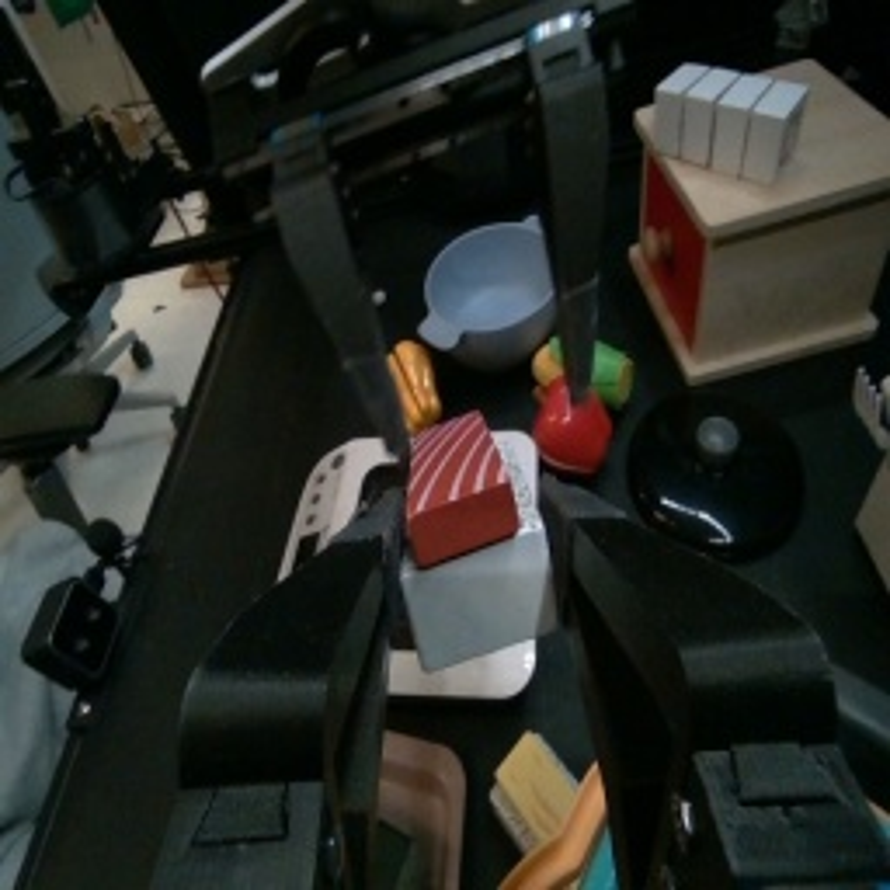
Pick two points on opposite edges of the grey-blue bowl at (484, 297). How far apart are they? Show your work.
Physical size ~ 11.6 cm
Edges: (472, 231), (497, 368)
Size in the image = sqrt((497 - 472)**2 + (368 - 231)**2) = 139 px
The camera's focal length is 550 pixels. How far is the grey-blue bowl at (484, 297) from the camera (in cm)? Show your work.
Depth = focal length * physical size / size in the image = 550 * 11.6 / 139 = 45.9 cm
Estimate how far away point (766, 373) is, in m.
0.414
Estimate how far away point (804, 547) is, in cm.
33.4
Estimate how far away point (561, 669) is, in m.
0.325
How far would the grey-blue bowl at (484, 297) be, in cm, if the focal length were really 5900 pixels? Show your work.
Depth = focal length * physical size / size in the image = 5900 * 11.6 / 139 = 492.4 cm
